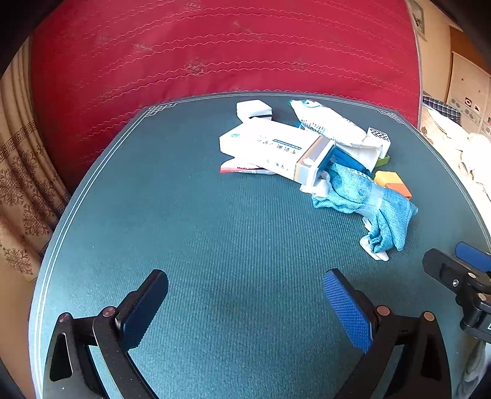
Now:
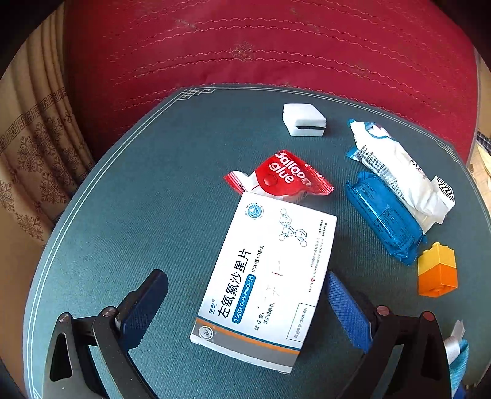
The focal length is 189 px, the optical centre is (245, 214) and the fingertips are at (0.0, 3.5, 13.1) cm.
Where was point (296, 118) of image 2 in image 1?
[248, 112]
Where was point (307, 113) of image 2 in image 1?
[256, 106]
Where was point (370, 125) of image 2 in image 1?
[306, 101]
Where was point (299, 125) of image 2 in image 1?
[251, 116]
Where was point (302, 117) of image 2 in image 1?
[252, 110]
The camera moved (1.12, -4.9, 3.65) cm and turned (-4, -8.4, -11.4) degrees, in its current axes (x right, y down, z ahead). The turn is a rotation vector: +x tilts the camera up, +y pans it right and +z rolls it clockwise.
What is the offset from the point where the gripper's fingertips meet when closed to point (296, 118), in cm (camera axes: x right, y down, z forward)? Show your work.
Same point in image 1: (248, 112)
Lens distortion: too large to triangulate
Depth by eye ≈ 20.1 cm
Right of the camera ≈ 6.2 cm
Down from the camera ≈ -11.6 cm
From the fingertips = (right, down, depth) − fingertips = (6.2, -11.6, 20.1) − (0.0, 3.5, 13.1) = (6.2, -15.1, 7.0) cm
If I closed now, would that point be between the fingertips? no
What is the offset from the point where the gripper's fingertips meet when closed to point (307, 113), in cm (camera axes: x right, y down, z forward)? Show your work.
Same point in image 1: (256, 106)
Lens distortion: too large to triangulate
Depth by eye ≈ 20.5 cm
Right of the camera ≈ 7.8 cm
Down from the camera ≈ -12.8 cm
From the fingertips = (right, down, depth) − fingertips = (7.8, -12.8, 20.5) − (0.0, 3.5, 13.1) = (7.8, -16.3, 7.4) cm
If I closed now, would that point be between the fingertips? no
